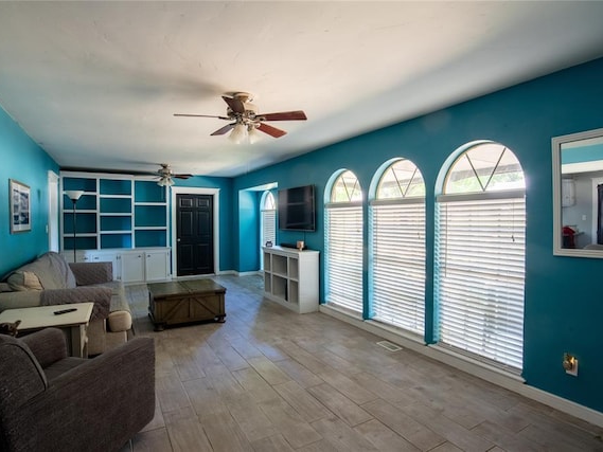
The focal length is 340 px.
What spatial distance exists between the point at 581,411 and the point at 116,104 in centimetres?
458

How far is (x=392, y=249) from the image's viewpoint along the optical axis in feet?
13.5

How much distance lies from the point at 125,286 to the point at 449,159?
685cm

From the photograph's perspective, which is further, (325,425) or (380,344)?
(380,344)

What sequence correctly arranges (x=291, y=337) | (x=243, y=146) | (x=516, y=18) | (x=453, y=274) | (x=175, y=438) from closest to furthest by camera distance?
(x=516, y=18) → (x=175, y=438) → (x=453, y=274) → (x=291, y=337) → (x=243, y=146)

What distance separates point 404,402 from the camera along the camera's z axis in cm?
263

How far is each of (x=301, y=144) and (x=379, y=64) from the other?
107 inches

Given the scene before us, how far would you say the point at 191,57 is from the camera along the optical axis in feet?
7.73

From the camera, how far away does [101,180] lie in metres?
7.79

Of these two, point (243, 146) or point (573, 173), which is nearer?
point (573, 173)

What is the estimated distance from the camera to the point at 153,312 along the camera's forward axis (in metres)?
4.79

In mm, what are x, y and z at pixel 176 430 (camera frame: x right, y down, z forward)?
(-840, 1380, 2365)

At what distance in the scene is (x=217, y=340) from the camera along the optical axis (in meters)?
4.12

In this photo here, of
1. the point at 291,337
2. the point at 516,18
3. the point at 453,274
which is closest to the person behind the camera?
the point at 516,18

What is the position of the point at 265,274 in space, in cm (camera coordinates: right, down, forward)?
(-66, 90, 643)

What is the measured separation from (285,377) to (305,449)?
3.30 feet

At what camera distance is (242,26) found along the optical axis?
6.53 ft

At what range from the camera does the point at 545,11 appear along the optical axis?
5.82 feet

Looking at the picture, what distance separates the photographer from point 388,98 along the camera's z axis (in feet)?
10.2

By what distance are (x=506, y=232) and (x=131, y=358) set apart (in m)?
3.02

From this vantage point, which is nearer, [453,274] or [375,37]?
[375,37]

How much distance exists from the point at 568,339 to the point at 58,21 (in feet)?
12.8

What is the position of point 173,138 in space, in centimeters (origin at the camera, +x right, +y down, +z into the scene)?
(-170, -117, 467)
